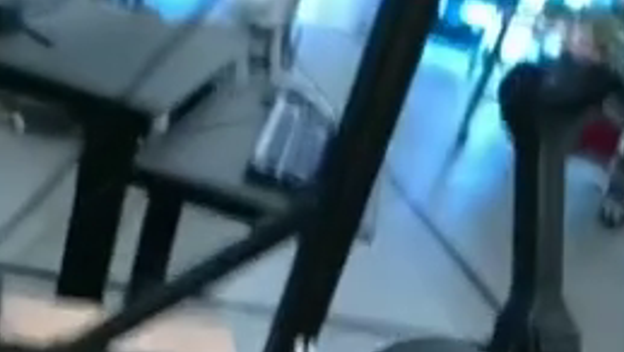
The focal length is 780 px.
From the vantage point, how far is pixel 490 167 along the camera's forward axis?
5.164 metres

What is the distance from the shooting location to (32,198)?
9.259 feet

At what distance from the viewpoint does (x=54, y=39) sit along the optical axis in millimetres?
1199

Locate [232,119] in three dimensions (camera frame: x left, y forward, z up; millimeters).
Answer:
(141, 1373, 95)

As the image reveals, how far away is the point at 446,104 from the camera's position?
199.45 inches

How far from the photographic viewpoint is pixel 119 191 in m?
1.112

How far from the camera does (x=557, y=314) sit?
0.744 metres

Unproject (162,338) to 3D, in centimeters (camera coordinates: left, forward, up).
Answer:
(15.5, 78.8, -16.8)

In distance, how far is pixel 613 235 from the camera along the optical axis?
495.1 cm

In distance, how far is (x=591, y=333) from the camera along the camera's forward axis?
341.6 cm

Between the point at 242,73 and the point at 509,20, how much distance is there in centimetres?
361.4

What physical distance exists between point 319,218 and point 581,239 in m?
4.373

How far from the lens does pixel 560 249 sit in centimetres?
75.8

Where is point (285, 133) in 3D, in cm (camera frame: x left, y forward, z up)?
(4.6, 130.0, 6.6)
